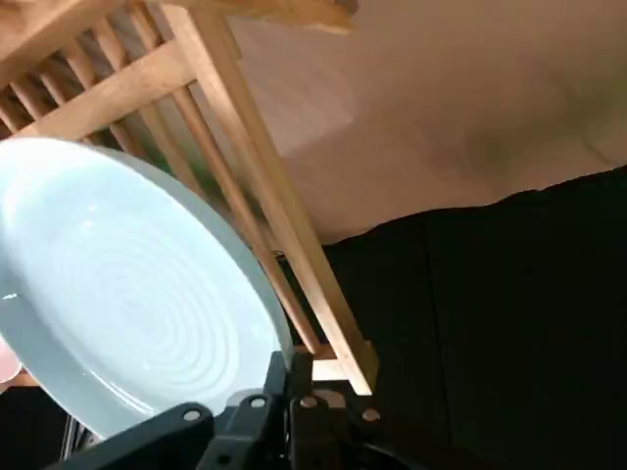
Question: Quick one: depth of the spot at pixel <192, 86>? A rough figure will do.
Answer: 16 centimetres

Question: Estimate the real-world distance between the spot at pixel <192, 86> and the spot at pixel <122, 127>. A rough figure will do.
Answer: 5 centimetres

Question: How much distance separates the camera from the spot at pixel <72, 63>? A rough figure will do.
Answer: 18 centimetres

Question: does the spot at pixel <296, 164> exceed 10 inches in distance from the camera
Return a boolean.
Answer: true

